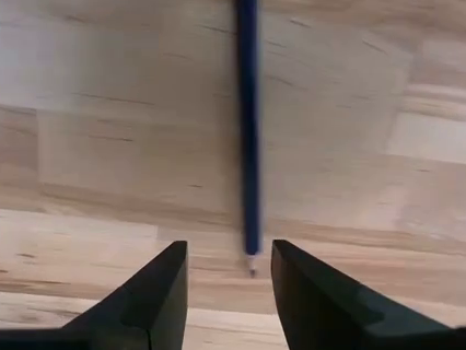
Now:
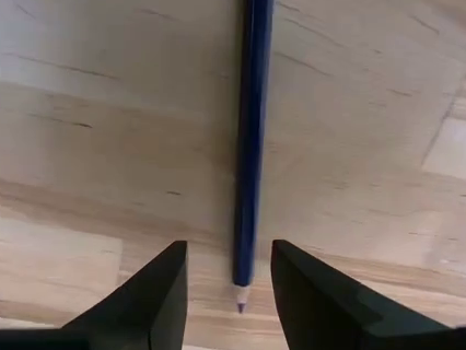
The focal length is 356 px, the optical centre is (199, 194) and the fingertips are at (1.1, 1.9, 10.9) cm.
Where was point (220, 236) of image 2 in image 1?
[233, 218]
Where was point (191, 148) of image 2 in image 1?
[206, 150]
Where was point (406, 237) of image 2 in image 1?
[378, 207]
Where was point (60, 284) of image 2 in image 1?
[110, 266]
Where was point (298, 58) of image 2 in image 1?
[280, 79]
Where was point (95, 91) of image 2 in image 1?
[134, 114]
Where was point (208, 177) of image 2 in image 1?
[220, 171]
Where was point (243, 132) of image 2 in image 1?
[245, 137]
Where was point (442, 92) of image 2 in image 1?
[392, 93]
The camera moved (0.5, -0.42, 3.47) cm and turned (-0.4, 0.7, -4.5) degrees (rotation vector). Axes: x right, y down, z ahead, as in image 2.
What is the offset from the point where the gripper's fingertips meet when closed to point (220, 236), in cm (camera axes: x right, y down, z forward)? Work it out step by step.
Match in image 1: (233, 218)
Lens distortion: small
Without the rotation = (233, 218) rotated by (0.4, -0.7, 4.5) degrees = (227, 218)
Disparity in y = 218 - 236 = -18 px
Pixels from centre = 218 - 194 = 24 px
Depth = (focal length * move down - pixels from centre * move ahead) / disparity = (356 * (-0.42) - 24 * 3.47) / (-18) = (-149.52 - 83.28) / (-18) = -232.8 / (-18) = 12.9 cm
Right of the camera = (x - centre x) * depth / focal length = (220 - 199) * 12.9 / 356 = 0.8 cm
Down from the camera = (y - centre y) * depth / focal length = (236 - 194) * 12.9 / 356 = 1.5 cm
Offset = (right, down, depth) - fingertips = (0.8, 1.5, 12.9) - (1.1, 1.9, 10.9) = (-0.3, -0.4, 2.0) cm
Between the fingers? no
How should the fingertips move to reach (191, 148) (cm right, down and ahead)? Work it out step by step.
Match in image 1: (206, 150)
Lens distortion: small
Without the rotation = (206, 150) rotated by (0.4, -0.7, 4.5) degrees = (205, 148)
Disparity in x = 205 - 191 = 14 px
Pixels from centre = 205 - 199 = 6 px
Depth = (focal length * move right - pixels from centre * move ahead) / disparity = (356 * 0.5 - 6 * 3.47) / 14 = (178 - 20.82) / 14 = 157.18 / 14 = 11.2 cm
Right of the camera = (x - centre x) * depth / focal length = (191 - 199) * 11.2 / 356 = -0.3 cm
Down from the camera = (y - centre y) * depth / focal length = (148 - 194) * 11.2 / 356 = -1.4 cm
Offset = (right, down, depth) - fingertips = (-0.3, -1.4, 11.2) - (1.1, 1.9, 10.9) = (-1.4, -3.3, 0.3) cm
Between the fingers? no
